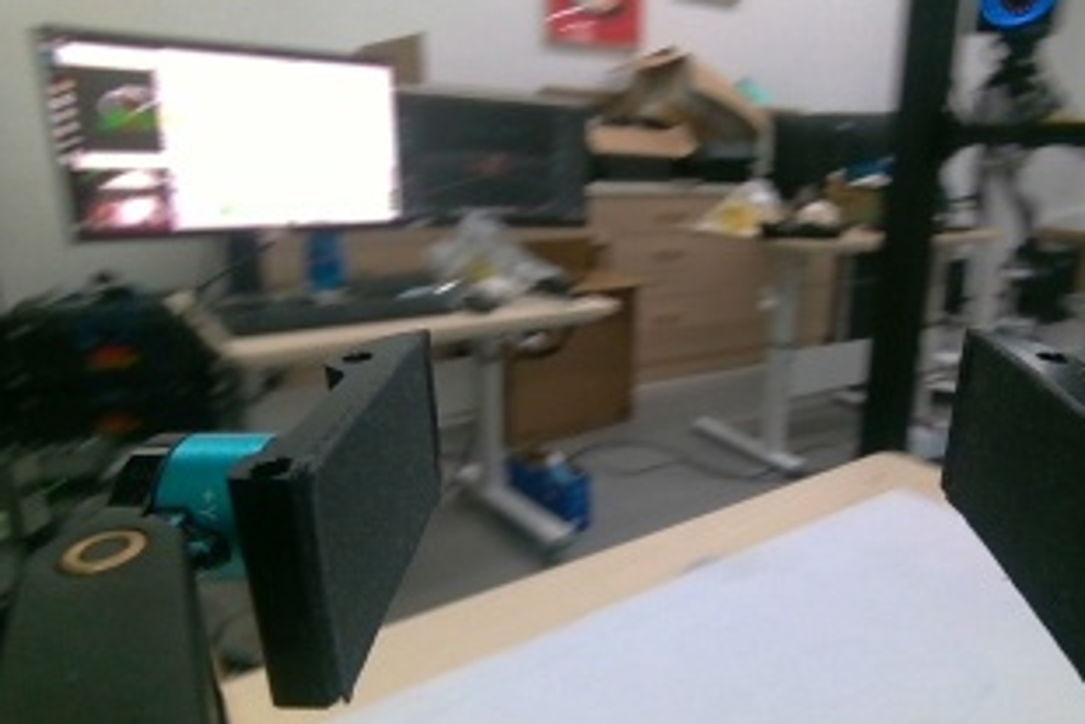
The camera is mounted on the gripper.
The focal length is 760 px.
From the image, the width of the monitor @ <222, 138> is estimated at 0.345 m.
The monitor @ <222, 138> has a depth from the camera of 1.488 m.
